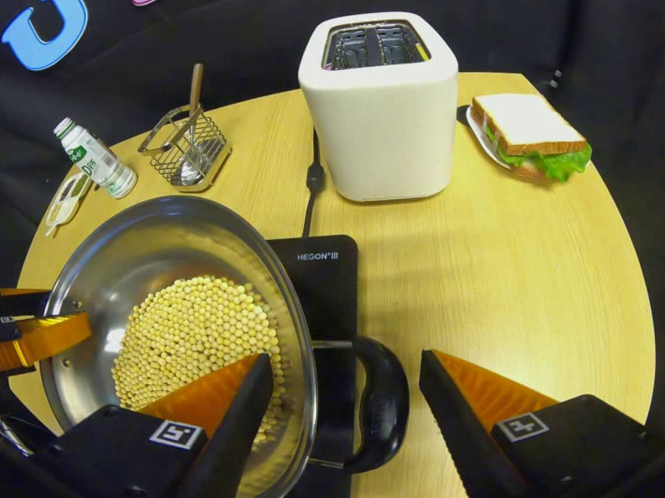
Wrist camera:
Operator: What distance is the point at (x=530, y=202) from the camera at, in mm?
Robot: about 263 mm
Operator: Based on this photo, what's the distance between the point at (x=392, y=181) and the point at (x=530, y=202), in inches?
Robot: about 6.0 in
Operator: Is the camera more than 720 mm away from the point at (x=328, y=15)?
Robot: no
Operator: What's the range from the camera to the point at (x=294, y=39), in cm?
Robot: about 47.2 cm
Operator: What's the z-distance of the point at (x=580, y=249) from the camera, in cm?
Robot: about 22.4 cm
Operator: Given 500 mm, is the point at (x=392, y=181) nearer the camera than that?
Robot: yes
